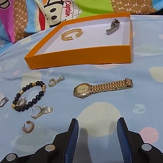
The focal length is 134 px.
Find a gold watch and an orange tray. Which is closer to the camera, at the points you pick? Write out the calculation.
Gold watch: at (102, 87), depth ≈ 17.7 cm
Orange tray: at (79, 56), depth ≈ 21.1 cm
Comparison: 17.7 < 21.1
Closer to the camera: gold watch
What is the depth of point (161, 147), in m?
0.108
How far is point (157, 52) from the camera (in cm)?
20.8
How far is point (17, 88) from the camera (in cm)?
23.1
